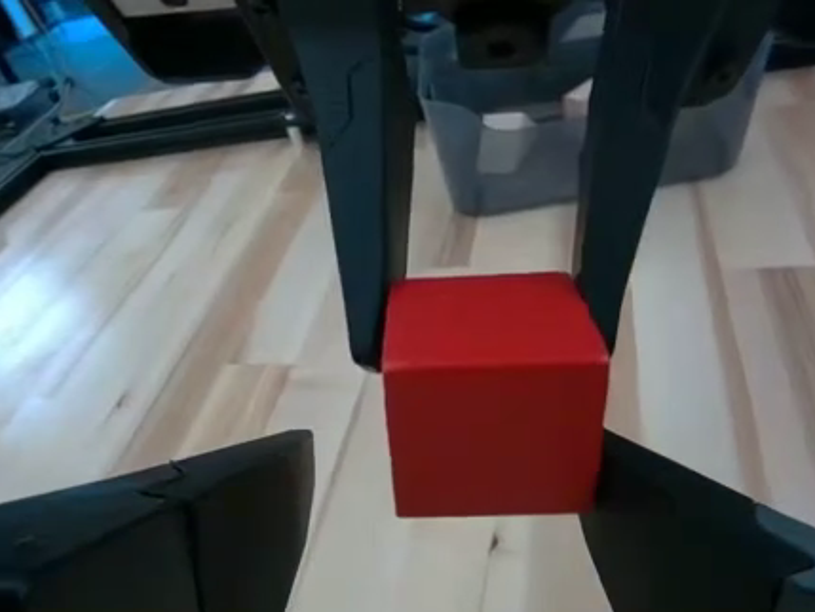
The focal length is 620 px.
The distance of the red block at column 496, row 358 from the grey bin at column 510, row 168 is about 32 centimetres.
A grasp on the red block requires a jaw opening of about 3 centimetres.
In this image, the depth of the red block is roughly 9 centimetres.
